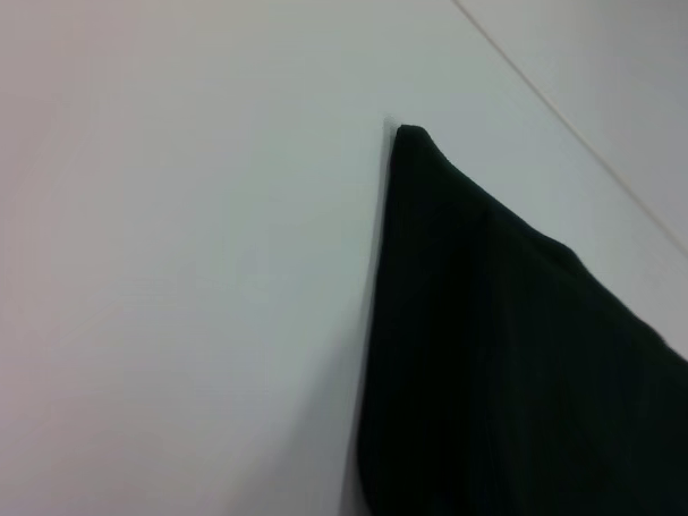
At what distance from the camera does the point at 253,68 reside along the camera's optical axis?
0.798 feet

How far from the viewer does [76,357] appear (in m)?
0.16

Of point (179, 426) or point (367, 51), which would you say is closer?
point (179, 426)

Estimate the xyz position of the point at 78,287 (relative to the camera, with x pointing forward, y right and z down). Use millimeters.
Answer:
(168, -64, 7)

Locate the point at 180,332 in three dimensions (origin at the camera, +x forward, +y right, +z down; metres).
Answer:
(0.183, -0.043, 0.020)

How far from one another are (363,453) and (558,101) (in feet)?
0.93

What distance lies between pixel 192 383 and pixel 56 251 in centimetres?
4.8

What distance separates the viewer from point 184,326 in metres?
0.18

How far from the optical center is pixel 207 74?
22.7 centimetres

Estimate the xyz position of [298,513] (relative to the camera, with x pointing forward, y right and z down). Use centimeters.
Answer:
(18.9, -1.2, 7.0)

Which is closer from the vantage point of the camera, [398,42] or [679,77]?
[398,42]

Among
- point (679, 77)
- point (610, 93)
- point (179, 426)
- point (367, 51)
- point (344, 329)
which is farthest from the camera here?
point (679, 77)

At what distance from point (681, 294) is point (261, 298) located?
1.089ft

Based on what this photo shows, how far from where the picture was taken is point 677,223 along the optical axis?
1.583 feet

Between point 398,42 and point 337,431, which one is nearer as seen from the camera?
point 337,431

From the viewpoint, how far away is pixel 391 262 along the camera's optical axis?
0.834ft

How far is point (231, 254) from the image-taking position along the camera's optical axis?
205mm

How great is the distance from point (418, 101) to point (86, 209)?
0.580ft

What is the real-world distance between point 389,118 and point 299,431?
145mm

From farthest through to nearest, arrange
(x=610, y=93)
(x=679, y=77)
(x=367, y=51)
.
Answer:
(x=679, y=77), (x=610, y=93), (x=367, y=51)

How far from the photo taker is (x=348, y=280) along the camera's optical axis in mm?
236

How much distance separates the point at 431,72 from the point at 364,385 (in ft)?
0.56

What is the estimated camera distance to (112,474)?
15.7 centimetres
